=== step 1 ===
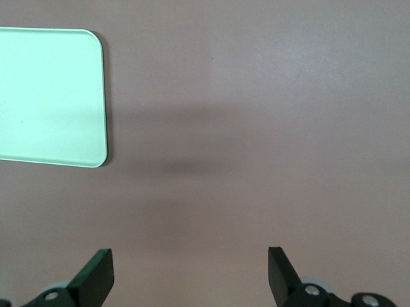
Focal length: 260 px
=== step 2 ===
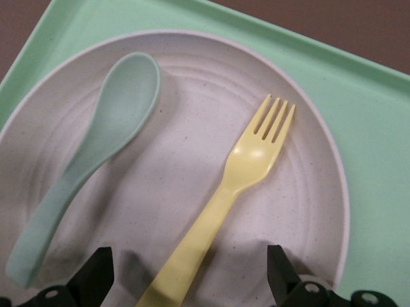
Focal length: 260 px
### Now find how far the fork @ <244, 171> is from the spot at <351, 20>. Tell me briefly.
The straight-line distance between the spot at <351, 20> and the fork @ <244, 171> is 13.0 cm.

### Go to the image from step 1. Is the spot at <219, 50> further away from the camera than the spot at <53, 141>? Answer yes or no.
no

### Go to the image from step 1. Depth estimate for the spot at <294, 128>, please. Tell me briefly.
The spot at <294, 128> appears at a camera distance of 48.1 cm.

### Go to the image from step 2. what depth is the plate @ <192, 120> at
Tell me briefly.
The distance between the lens and the plate @ <192, 120> is 17.3 cm.

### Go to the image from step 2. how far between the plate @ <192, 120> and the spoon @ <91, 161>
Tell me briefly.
The estimated distance from the spoon @ <91, 161> to the plate @ <192, 120> is 6.6 cm.

